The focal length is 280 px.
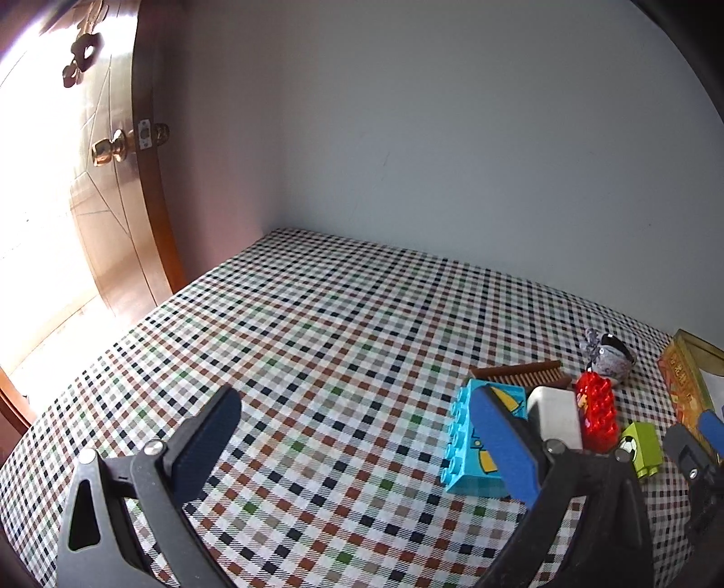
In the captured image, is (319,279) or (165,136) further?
(165,136)

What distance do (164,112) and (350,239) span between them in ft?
1.710

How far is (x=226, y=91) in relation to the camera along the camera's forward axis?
0.324m

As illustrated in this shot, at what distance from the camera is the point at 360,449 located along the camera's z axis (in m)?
0.148

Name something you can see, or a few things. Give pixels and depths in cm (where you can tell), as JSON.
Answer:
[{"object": "blue brick", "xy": [471, 446], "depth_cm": 11.7}, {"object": "wooden door", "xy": [104, 190]}]

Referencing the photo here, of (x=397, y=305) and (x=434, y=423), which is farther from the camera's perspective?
(x=397, y=305)

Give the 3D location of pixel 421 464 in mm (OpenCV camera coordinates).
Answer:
(38, 90, 138)

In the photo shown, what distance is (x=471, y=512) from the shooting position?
110mm

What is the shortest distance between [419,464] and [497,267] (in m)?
0.267

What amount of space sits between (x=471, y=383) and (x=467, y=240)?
22.2 cm

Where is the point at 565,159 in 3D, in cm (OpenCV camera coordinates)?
(23.3, -16.5, 20.6)

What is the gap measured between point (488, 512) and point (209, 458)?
0.141m

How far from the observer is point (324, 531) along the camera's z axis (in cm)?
10.7

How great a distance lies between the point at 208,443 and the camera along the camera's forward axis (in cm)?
7.4

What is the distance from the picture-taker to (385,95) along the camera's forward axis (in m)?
0.258

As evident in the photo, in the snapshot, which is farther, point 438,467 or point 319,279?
point 319,279

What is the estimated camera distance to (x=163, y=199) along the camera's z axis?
385 millimetres

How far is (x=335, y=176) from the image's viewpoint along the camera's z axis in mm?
347
